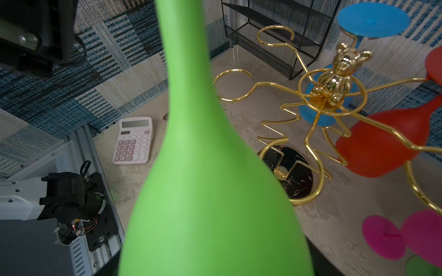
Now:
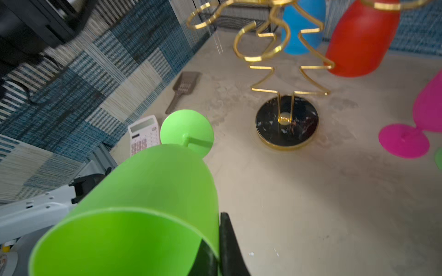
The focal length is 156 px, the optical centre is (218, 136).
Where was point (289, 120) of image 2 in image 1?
[284, 176]
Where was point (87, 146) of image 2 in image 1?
[70, 124]
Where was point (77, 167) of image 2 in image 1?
[54, 143]
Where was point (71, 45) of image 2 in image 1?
[78, 18]
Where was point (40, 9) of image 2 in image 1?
moved
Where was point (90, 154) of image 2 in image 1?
[71, 133]
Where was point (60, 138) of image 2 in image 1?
[41, 111]
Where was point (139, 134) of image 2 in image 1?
[129, 132]
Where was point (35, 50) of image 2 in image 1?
moved
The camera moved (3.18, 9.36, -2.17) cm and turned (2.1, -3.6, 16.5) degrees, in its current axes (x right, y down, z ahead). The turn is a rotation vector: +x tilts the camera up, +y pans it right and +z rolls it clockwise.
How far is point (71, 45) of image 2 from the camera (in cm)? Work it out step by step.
Match in image 1: (78, 18)
Lens distortion: small, but non-square pixels can throw off triangulation
Depth ≈ 47.3 cm
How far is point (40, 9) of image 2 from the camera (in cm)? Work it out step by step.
Match in image 1: it moved, so can't triangulate
Depth ≈ 16.0 cm
